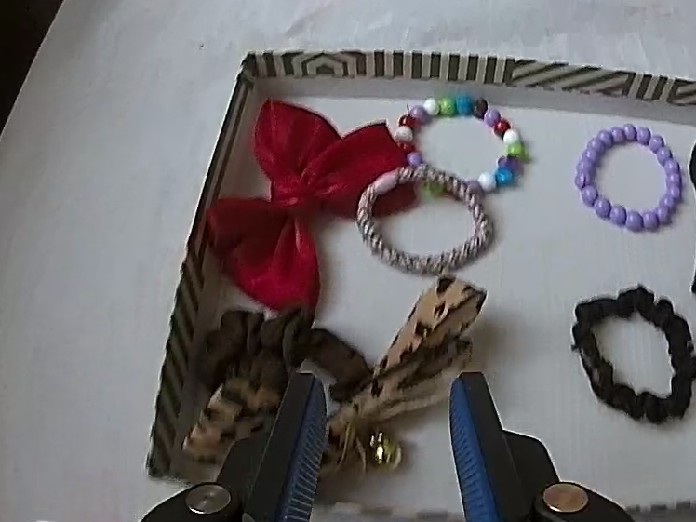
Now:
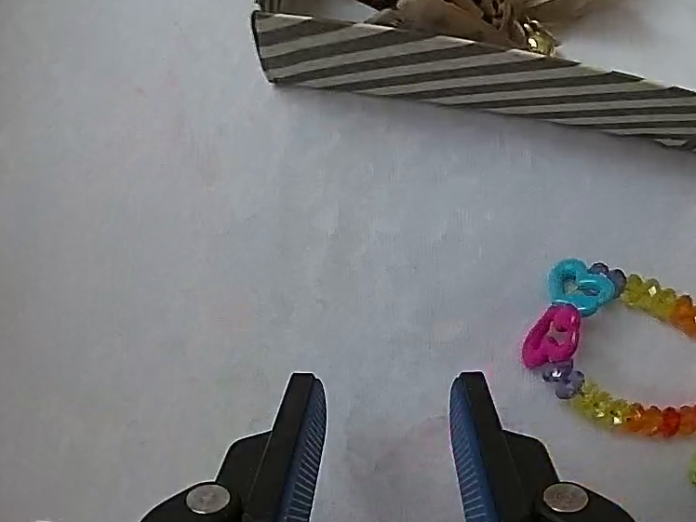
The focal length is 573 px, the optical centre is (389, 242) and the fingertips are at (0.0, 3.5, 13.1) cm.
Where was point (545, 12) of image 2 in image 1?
[391, 422]
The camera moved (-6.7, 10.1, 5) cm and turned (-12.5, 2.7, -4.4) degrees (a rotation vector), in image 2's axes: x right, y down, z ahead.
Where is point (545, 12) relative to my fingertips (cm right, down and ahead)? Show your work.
In image 1: (391, 422)
Lens distortion: too large to triangulate
Estimated depth ≈ 18.4 cm
Right of the camera ≈ 5.5 cm
Down from the camera ≈ -8.1 cm
Offset = (right, down, depth) - fingertips = (5.5, -8.1, 18.4) - (0.0, 3.5, 13.1) = (5.5, -11.6, 5.3) cm
Between the fingers? no
